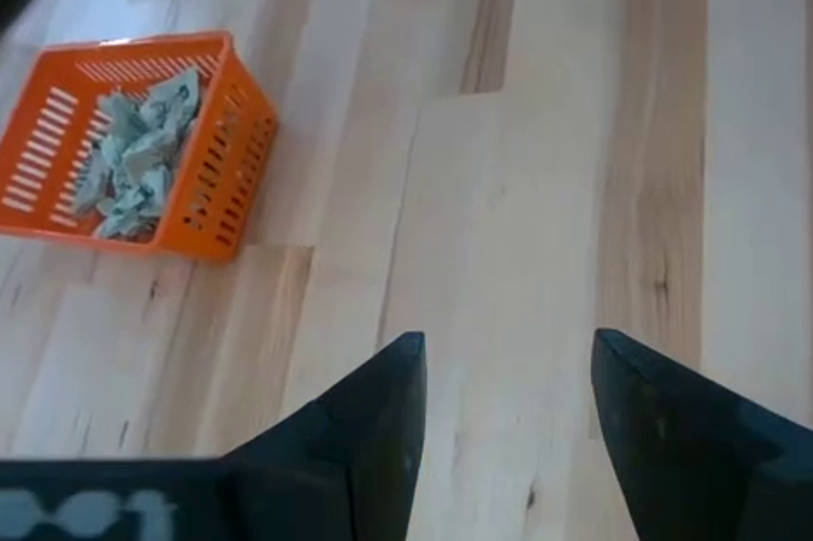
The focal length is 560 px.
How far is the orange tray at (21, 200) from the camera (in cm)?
32.4
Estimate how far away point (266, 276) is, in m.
0.284
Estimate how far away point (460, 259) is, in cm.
24.8
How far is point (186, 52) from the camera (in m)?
0.284
